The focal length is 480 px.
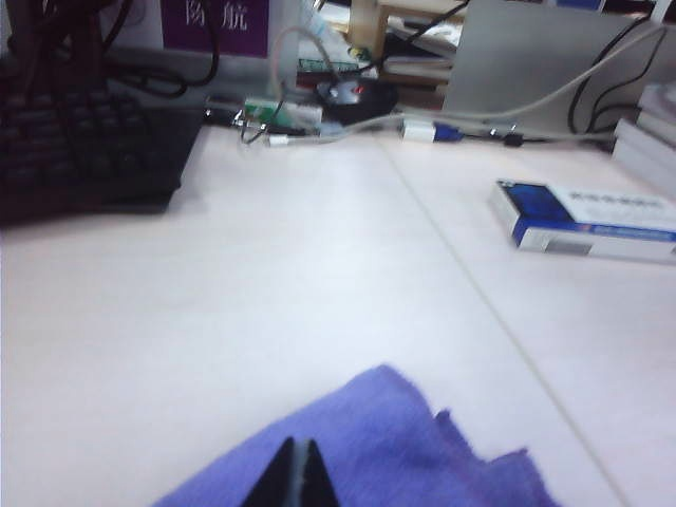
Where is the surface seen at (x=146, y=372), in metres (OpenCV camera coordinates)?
(-0.110, 0.065, 0.265)

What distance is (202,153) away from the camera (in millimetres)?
496

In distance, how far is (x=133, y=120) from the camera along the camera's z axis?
416 millimetres

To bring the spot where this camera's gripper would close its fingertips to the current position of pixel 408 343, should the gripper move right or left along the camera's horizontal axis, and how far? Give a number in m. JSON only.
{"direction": "right", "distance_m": 0.049}

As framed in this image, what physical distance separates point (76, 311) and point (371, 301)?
0.187 meters

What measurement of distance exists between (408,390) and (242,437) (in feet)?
0.304

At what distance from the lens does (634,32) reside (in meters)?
0.597

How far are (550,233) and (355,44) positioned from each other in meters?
0.417

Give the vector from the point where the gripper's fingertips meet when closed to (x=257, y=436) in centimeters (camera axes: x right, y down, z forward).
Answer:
(-2.6, 3.4, 9.6)

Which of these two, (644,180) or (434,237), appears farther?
(644,180)

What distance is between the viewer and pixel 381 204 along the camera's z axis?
0.459 m

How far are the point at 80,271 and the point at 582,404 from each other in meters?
0.331

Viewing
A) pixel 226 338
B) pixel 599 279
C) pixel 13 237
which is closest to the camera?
pixel 226 338

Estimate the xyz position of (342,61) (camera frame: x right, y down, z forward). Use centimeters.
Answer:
(-0.5, -25.1, 62.5)

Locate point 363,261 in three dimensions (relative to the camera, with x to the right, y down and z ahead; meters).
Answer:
(0.013, 0.005, 0.377)

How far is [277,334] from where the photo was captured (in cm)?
30.0

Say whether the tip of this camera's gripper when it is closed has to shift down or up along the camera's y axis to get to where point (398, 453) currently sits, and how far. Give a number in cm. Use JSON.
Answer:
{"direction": "down", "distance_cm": 4.0}

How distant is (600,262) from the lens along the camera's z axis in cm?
42.2

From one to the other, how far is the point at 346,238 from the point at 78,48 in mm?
305

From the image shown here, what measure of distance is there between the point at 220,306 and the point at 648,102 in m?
0.588

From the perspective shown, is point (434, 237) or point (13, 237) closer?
point (13, 237)

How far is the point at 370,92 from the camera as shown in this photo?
60.5 centimetres

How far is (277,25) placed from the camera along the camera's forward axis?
0.530 metres

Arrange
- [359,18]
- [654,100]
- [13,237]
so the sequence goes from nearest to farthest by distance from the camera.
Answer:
[13,237] < [654,100] < [359,18]

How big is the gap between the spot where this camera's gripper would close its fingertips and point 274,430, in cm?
10.5

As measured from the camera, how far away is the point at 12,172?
0.337 m
